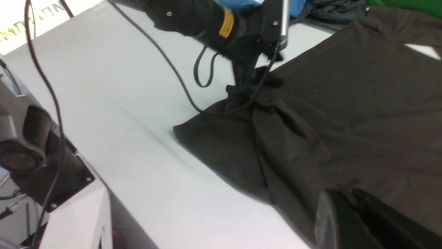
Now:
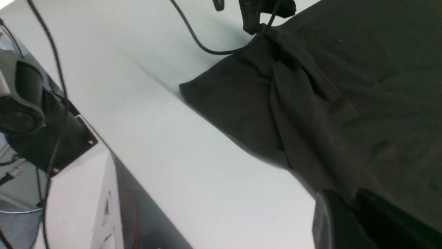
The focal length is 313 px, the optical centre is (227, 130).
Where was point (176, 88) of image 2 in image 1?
[170, 129]
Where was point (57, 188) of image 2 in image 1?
[54, 223]
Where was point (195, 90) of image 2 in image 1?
[187, 131]
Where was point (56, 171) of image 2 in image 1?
[54, 206]
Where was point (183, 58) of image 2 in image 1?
[177, 102]
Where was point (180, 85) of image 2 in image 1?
[174, 127]
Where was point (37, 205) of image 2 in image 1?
[22, 244]
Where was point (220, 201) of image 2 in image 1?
[208, 234]
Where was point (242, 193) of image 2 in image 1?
[229, 227]
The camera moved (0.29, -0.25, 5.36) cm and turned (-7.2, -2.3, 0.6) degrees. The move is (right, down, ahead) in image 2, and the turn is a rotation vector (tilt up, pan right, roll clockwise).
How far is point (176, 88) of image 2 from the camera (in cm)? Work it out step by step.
Match in image 1: (170, 129)
Lens distortion: small
With the camera's turn undone = (170, 129) rotated by (7.2, 2.3, -0.6) degrees = (182, 90)
Parallax in x = 182 - 176 = 6 px, too small to triangulate
Depth ≈ 56.5 cm
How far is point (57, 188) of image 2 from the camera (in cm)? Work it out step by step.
Match in image 1: (54, 223)
Lens distortion: small
With the camera's turn undone = (54, 223) rotated by (7.2, 2.3, -0.6) degrees = (75, 182)
Parallax in x = 75 - 57 = 18 px
Pixels from centre = 75 - 227 = -152 px
Depth = (focal length · move right - pixels from centre · move ahead) / parallax = (313 · 0.29 - (-152) · 5.36) / 18 = (90.77 - (-814.72)) / 18 = 905.49 / 18 = 50.3 cm
